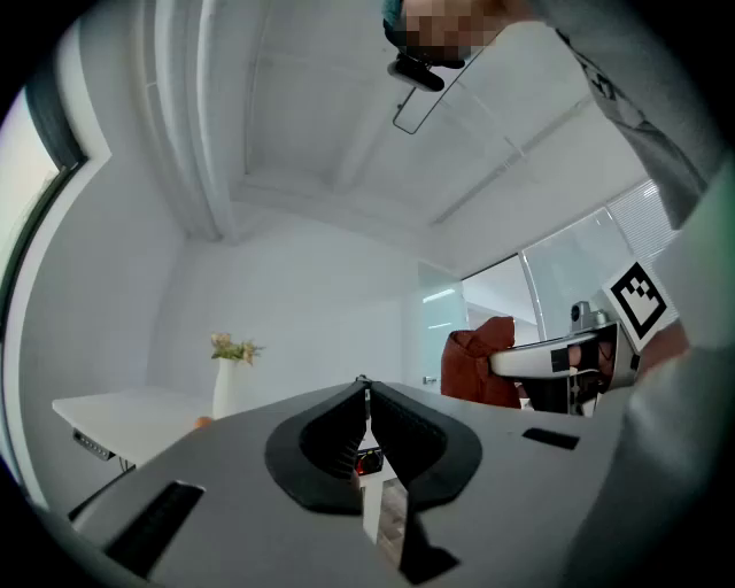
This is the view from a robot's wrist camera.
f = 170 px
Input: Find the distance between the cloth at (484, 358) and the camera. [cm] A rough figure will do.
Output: 15 centimeters
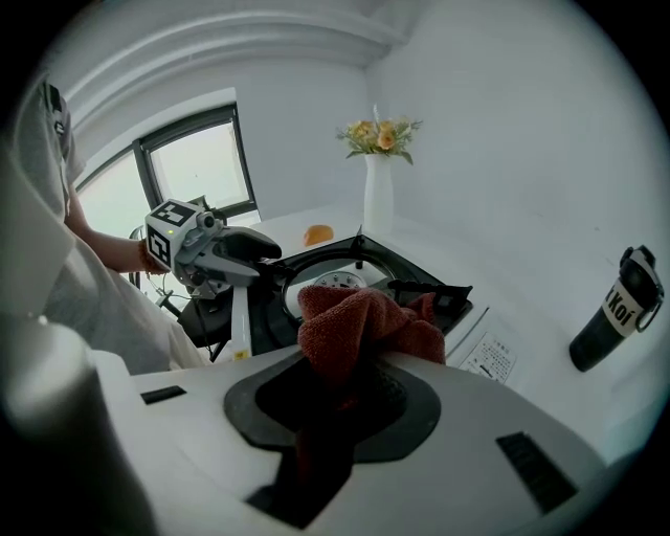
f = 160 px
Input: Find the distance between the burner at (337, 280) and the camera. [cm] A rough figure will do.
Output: 20 centimeters
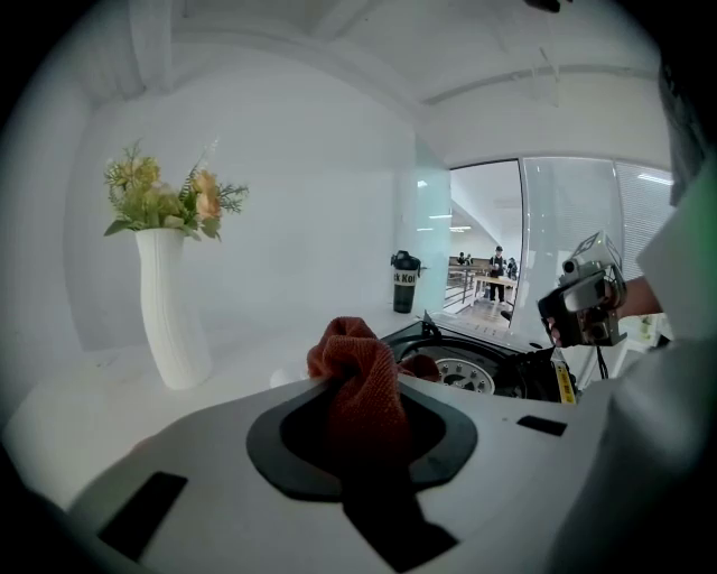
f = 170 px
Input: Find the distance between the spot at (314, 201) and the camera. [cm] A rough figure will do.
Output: 85 centimeters
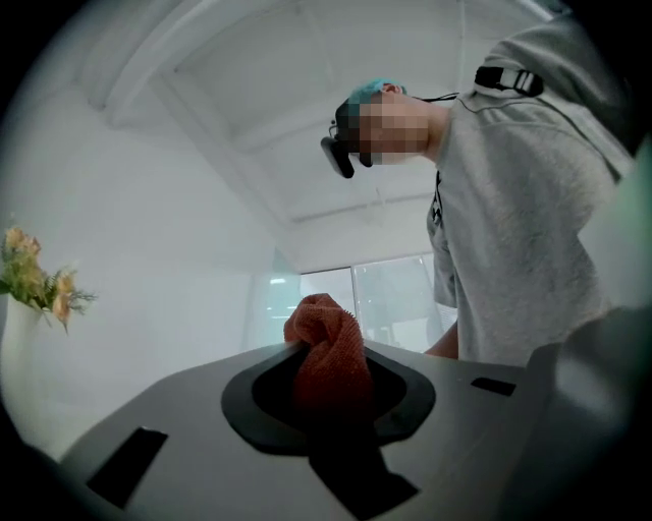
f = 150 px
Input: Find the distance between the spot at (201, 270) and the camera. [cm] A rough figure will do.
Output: 92 centimeters
